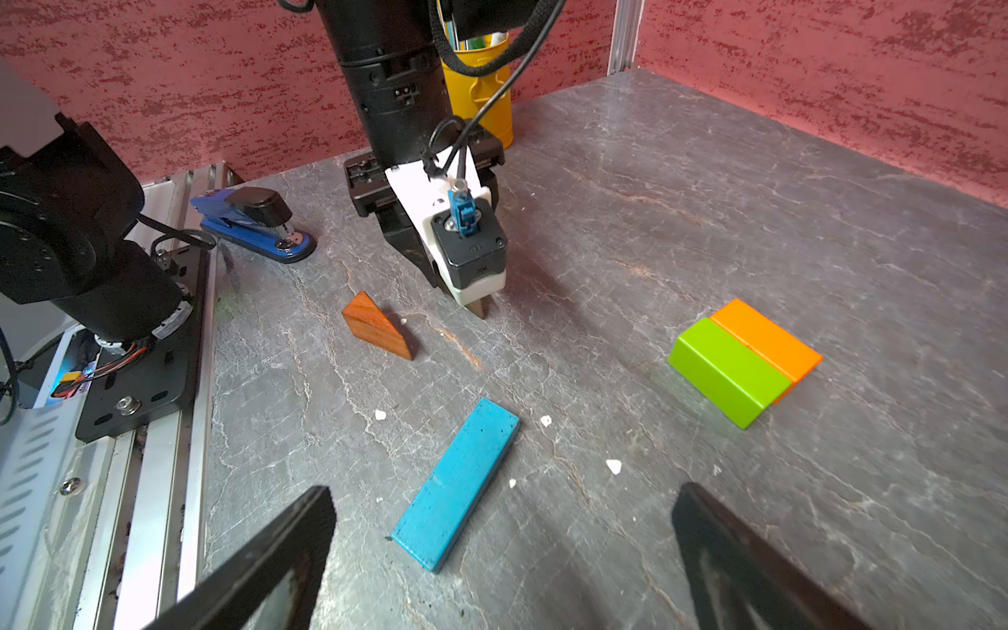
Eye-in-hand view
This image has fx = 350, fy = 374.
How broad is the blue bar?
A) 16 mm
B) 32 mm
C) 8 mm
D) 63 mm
B

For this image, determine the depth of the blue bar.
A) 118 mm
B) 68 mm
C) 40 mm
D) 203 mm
D

